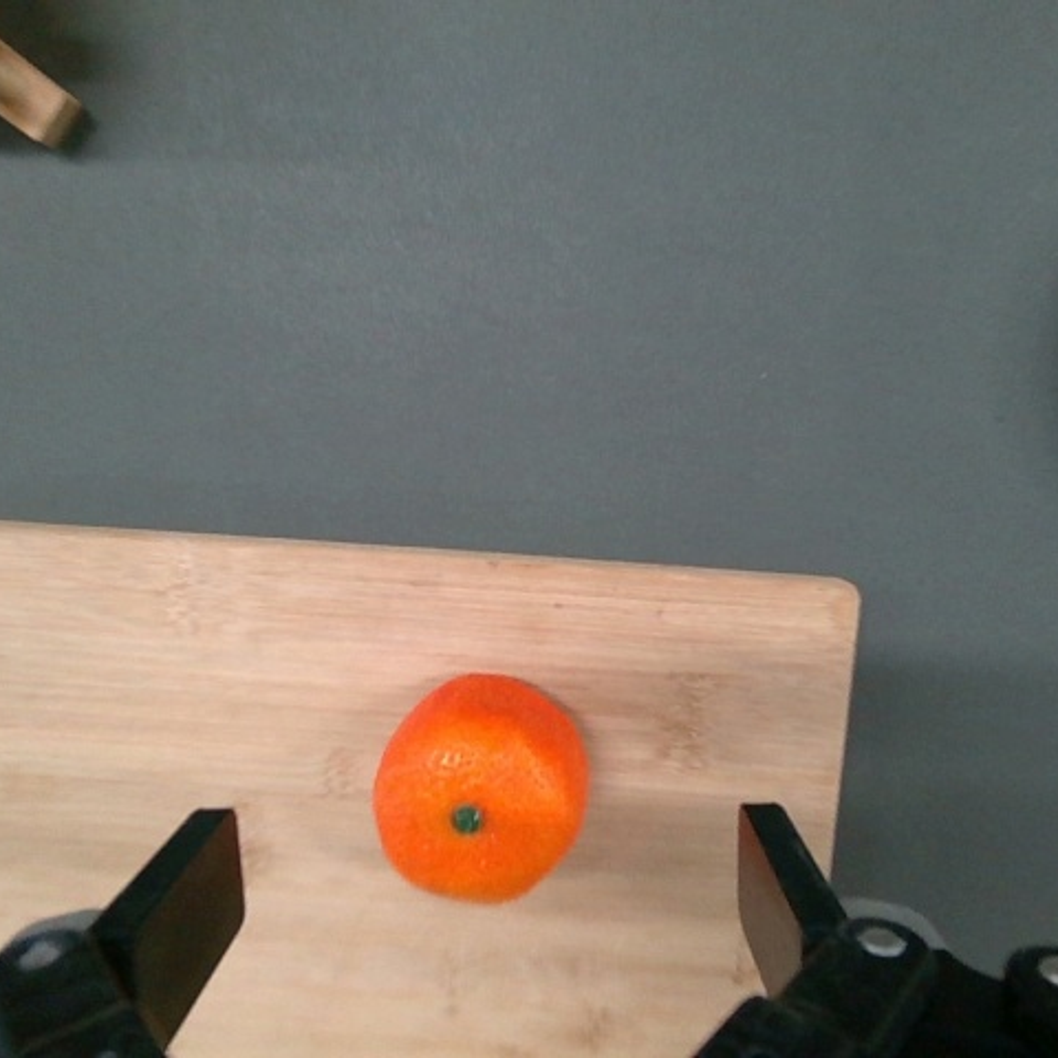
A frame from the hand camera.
grip width for the orange at (x=481, y=787): 6.6 cm
depth of the orange at (x=481, y=787): 25.4 cm
